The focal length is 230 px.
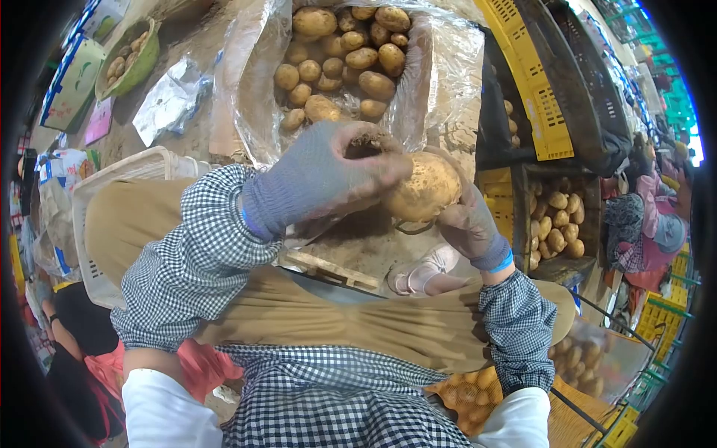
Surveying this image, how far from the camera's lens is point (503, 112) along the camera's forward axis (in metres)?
0.445

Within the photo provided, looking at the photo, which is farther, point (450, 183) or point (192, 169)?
point (192, 169)

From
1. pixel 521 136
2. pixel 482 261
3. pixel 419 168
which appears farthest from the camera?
pixel 521 136

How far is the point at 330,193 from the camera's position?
6.22 inches

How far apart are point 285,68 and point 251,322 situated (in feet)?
1.877

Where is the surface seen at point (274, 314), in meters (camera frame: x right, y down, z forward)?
(-0.123, 0.140, 0.299)

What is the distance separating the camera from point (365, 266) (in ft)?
2.236

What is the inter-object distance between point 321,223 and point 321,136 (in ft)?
1.616

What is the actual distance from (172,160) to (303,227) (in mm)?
402

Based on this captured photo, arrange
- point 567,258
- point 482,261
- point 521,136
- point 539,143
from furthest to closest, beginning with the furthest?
point 567,258, point 521,136, point 539,143, point 482,261

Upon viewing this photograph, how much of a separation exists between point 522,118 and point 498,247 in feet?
1.940

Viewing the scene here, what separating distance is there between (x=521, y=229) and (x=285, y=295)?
59.3cm

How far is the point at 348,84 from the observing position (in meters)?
0.591

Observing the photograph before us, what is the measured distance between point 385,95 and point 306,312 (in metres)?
0.565

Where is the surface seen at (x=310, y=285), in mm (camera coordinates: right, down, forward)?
(-103, 146, 478)

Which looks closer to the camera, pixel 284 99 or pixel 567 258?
pixel 284 99

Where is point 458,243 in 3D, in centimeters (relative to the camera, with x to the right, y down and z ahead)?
(13.2, 3.3, 28.3)

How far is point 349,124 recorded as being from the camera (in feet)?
0.595

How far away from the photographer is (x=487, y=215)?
0.765 ft

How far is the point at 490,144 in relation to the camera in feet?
1.672

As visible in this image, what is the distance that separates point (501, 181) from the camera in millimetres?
583

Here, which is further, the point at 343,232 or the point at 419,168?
the point at 343,232

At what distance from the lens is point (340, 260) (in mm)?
668
